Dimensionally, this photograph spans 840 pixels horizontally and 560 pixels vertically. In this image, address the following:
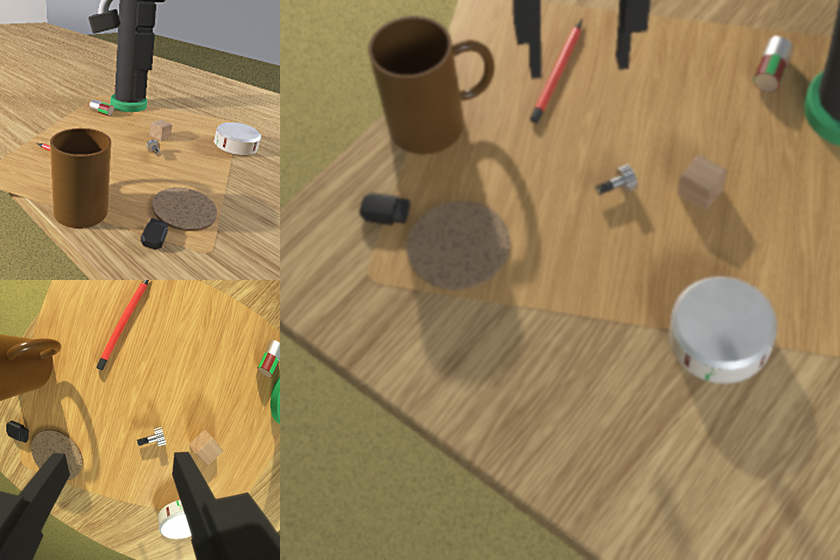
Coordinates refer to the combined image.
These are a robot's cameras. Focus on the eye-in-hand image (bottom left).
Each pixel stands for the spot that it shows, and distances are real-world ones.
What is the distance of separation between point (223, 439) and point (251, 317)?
0.617ft

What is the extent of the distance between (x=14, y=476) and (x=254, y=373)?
1.505ft

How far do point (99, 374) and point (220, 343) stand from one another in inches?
6.39

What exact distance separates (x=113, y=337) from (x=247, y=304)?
19.9 centimetres

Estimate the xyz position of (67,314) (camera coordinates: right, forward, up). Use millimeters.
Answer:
(-93, 177, 137)

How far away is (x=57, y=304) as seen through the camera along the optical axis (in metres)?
0.171

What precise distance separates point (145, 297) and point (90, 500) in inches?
12.81

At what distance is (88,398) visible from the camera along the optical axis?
21.3 cm

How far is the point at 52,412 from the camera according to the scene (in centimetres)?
21.9

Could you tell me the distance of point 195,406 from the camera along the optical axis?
0.218 m

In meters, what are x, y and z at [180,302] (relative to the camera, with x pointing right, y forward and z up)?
(0.052, 0.175, 0.148)

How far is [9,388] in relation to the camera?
0.417 ft

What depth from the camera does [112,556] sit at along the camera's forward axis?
156.3 centimetres

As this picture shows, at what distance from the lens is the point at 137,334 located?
0.620 feet

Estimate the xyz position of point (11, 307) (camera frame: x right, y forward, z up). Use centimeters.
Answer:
(-88.6, 75.4, 79.7)

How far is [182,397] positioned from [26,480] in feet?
1.029

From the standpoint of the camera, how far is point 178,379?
20.7 centimetres

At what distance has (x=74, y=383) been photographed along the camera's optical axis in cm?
20.7
